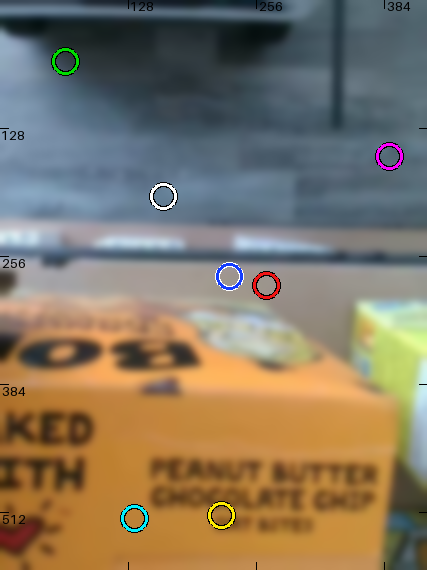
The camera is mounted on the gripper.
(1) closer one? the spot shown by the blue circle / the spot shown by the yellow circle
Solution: spot shown by the yellow circle
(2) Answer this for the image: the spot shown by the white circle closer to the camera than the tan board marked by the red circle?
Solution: no
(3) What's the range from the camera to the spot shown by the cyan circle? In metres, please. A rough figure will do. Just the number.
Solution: 0.11
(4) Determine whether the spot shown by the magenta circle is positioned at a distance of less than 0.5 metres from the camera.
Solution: no
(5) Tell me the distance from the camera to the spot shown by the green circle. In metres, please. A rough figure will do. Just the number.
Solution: 0.90
